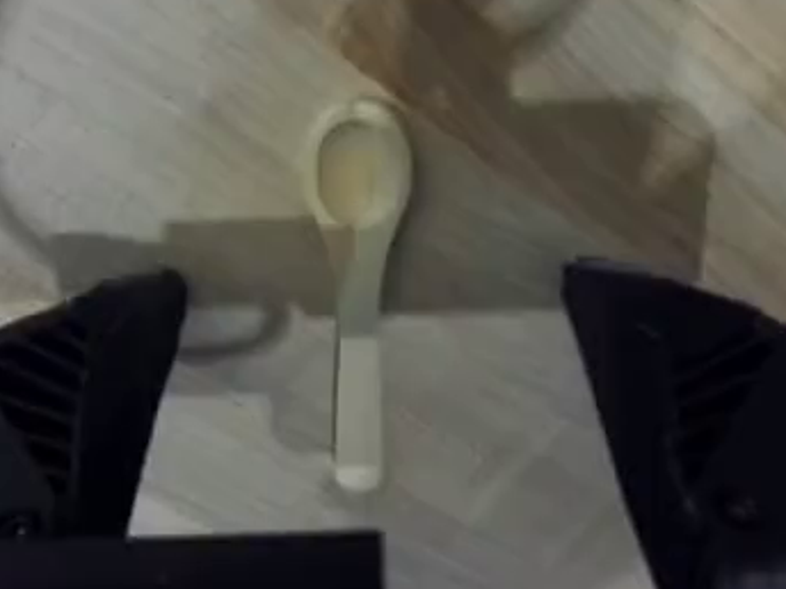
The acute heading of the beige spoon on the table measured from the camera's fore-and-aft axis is 5°.
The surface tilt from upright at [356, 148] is 79°.
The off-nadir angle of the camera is 30°.
